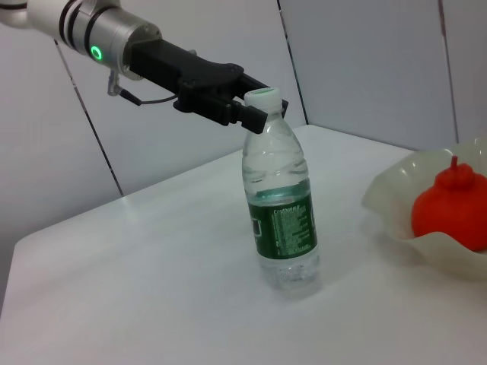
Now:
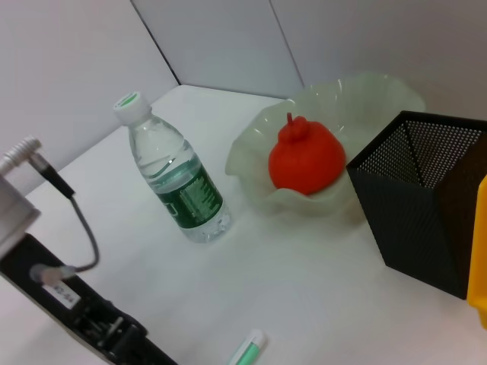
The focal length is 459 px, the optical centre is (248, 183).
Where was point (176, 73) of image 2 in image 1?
[307, 112]
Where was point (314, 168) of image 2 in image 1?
[473, 224]
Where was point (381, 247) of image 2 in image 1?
out of view
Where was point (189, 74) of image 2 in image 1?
[320, 115]
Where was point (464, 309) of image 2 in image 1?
out of view
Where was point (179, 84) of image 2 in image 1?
[307, 123]
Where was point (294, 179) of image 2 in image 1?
[445, 231]
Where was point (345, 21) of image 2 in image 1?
out of view
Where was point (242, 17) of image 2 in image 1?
[406, 60]
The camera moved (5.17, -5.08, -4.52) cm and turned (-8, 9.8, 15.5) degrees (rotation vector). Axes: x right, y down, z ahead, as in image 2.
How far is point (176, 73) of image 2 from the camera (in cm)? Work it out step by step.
Same point in image 1: (307, 112)
Lens distortion: small
Corrected for the turn = (307, 112) rotated by (8, -9.8, -15.5) degrees = (199, 42)
Disparity in y = 42 - 73 = -31 px
Pixels from centre = 42 - 183 = -141 px
Depth = (focal length × move down - pixels from centre × move ahead) / disparity = (459 × (-5.08) - (-141) × (-4.52)) / (-31) = (-2331.72 - 637.32) / (-31) = -2969.04 / (-31) = 95.8 cm
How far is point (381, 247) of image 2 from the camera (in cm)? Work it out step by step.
Same point in image 1: out of view, so can't triangulate
Depth by eye ≈ 37.0 cm
